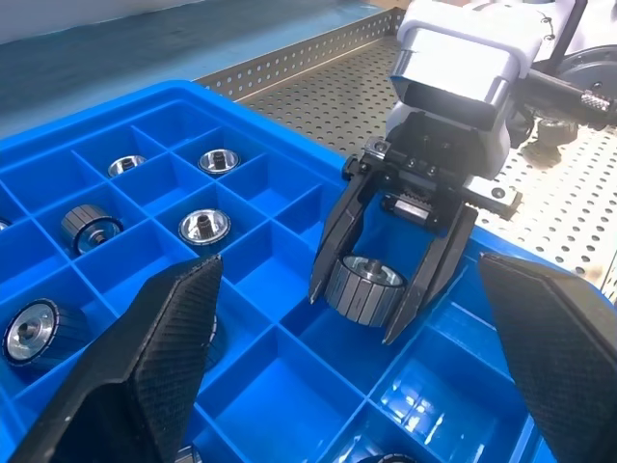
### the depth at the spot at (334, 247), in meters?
About 0.193 meters

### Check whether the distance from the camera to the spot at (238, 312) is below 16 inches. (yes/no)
Yes

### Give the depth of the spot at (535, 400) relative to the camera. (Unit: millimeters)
About 77 millimeters

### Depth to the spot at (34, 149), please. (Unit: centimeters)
About 27.4 centimeters

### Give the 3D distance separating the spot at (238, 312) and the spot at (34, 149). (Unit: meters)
About 0.201 meters

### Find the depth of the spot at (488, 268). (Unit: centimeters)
About 9.8 centimeters

